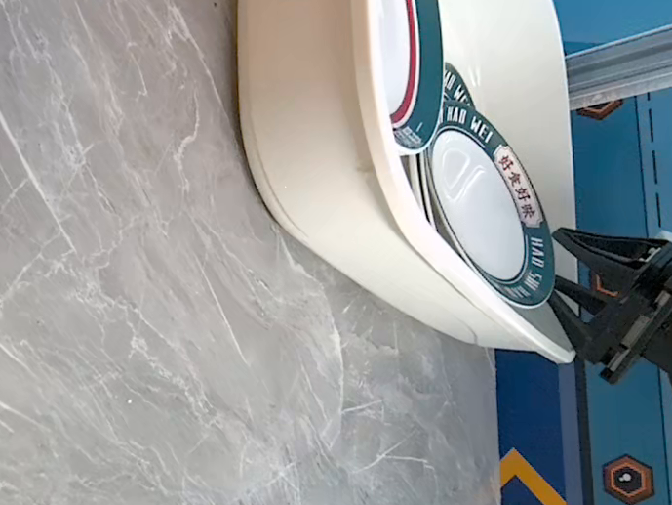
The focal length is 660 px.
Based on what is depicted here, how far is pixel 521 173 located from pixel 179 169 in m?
0.454

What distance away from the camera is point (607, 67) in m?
0.841

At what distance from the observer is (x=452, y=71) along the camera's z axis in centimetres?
65.0

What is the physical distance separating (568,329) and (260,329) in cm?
34.8

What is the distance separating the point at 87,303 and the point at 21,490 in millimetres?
73

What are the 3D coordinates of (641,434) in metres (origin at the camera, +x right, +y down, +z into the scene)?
(0.298, 0.179, 0.770)

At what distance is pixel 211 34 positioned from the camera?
35.0 cm

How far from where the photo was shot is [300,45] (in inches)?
12.77

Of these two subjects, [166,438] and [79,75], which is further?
[166,438]

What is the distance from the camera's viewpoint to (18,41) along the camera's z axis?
0.763 ft

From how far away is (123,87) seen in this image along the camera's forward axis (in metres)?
0.283

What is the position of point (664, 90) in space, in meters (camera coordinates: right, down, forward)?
(0.332, -0.157, 0.840)

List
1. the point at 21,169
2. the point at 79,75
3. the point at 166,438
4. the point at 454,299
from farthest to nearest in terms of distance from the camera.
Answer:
the point at 454,299, the point at 166,438, the point at 79,75, the point at 21,169

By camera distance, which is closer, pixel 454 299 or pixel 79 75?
pixel 79 75

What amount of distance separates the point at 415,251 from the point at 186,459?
15.0cm

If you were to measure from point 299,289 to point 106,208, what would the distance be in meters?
0.163

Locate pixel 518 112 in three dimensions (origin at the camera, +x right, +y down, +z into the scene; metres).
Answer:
(0.165, -0.125, 0.732)

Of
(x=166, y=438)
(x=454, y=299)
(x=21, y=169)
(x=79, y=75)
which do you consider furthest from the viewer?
(x=454, y=299)

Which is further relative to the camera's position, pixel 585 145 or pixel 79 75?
pixel 585 145

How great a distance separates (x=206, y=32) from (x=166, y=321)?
147 millimetres

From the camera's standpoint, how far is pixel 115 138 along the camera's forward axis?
0.275 m

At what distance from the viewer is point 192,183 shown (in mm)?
320

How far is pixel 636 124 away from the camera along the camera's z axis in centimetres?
84.3
